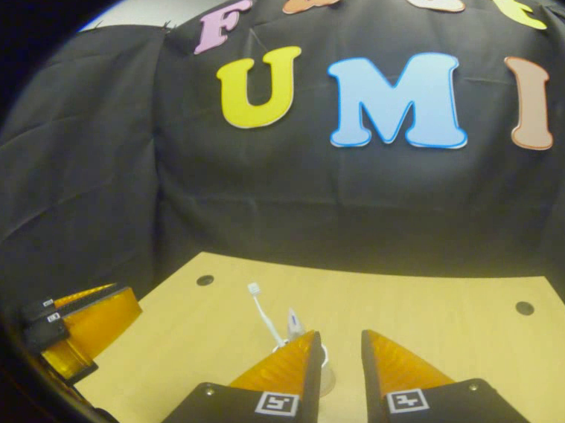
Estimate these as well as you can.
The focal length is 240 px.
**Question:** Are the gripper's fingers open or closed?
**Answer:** Open

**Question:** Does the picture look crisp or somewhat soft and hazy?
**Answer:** Somewhat soft and hazy

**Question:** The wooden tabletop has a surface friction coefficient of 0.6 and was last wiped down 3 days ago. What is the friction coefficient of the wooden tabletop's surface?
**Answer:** The tabletop's friction coefficient is 0.6.

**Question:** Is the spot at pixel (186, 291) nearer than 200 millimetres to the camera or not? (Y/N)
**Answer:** N.

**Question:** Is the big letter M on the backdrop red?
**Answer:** No, it's blue.

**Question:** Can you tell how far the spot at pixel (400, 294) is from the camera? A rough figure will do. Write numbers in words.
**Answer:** Three hundred sixty-three millimetres.

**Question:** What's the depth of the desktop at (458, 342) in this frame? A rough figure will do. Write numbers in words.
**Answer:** Two hundred sixteen millimetres.

